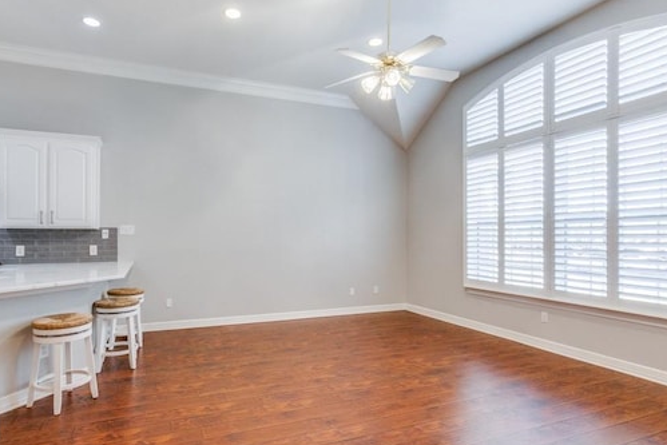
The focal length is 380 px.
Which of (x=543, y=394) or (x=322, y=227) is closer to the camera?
(x=543, y=394)

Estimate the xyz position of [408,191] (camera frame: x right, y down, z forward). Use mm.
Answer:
(1239, -507, 6627)

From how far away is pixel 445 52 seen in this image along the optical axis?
480 cm

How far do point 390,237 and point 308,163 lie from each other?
1.86m

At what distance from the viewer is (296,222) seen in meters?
5.81

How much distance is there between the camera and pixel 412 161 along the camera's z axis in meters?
6.57

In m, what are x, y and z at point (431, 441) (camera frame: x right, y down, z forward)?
(0.60, 1.37, 2.40)

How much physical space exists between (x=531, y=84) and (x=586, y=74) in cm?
62

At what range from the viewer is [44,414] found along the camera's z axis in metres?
2.54

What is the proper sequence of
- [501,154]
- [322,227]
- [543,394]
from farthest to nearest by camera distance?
1. [322,227]
2. [501,154]
3. [543,394]

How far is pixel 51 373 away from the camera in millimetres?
2980

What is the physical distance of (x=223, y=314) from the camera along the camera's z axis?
17.4ft

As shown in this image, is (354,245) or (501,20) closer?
(501,20)

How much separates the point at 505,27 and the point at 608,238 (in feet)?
7.90

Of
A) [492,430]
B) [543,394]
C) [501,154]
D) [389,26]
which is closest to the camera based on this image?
[492,430]

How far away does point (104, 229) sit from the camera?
185 inches

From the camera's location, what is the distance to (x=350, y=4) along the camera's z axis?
3.67 meters

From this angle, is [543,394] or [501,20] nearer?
[543,394]

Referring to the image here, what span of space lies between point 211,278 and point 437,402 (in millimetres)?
3446

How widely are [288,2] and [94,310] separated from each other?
11.2 feet

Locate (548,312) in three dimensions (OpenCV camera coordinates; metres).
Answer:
(2.37, 1.00, 4.42)

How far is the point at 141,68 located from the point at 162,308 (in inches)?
124

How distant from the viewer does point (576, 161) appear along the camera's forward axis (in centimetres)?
418
